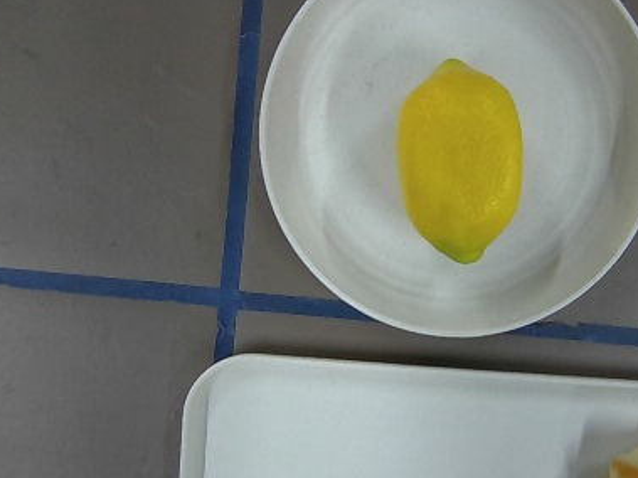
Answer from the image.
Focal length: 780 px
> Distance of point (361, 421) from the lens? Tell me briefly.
Close to 41.7 cm.
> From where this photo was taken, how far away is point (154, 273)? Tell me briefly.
Point (154, 273) sits about 41.5 cm away.
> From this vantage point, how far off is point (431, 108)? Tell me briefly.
It's about 35.1 cm away.
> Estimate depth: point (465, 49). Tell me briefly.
About 39.1 cm from the camera.
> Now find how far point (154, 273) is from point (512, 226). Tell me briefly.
I get 18.8 cm.
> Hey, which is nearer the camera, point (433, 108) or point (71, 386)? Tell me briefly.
Point (433, 108) is in front.
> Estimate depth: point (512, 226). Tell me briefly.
40.2 cm or so.
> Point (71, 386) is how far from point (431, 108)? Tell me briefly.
Close to 23.8 cm.
